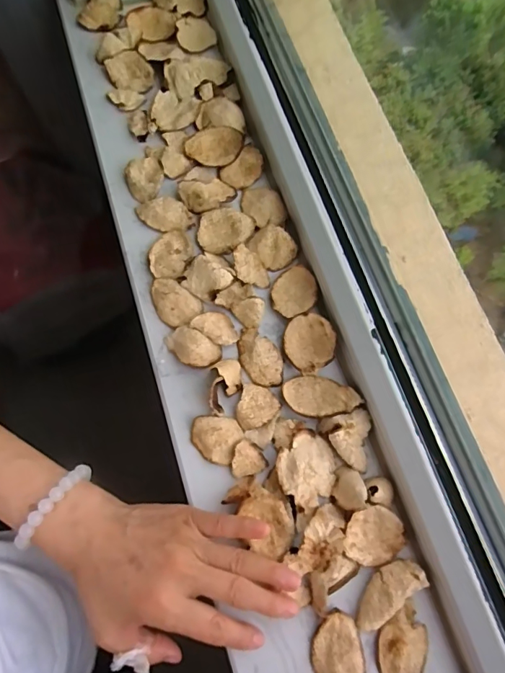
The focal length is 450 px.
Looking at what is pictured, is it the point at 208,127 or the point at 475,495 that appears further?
the point at 208,127

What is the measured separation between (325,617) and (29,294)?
780 millimetres

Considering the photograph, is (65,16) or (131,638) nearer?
(131,638)

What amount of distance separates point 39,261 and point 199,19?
0.57m

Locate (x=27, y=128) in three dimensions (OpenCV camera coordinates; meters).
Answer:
(-0.469, -0.435, 0.939)

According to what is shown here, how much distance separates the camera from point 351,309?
36.7 cm

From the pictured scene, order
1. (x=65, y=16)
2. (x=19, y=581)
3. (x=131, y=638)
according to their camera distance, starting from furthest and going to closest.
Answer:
(x=65, y=16)
(x=19, y=581)
(x=131, y=638)

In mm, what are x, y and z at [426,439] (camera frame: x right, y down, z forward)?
(129, 77, 333)

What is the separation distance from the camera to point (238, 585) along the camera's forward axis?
29.8cm

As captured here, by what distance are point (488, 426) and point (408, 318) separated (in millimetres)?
131

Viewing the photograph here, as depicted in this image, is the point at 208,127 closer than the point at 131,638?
No

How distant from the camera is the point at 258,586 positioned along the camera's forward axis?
30.3 cm

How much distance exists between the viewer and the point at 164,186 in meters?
0.43

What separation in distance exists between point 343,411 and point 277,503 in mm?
88

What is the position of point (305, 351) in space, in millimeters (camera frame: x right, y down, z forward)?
(46, 13, 387)

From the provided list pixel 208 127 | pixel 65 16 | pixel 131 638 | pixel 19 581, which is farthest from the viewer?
pixel 65 16

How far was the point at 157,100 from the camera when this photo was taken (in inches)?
18.09

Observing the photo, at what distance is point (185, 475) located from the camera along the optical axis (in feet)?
1.17

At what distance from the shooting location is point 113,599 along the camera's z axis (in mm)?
294

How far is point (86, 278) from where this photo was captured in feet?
2.94

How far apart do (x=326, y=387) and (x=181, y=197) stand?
0.22 metres

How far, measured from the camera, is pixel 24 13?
709 mm

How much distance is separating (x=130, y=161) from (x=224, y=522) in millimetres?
335
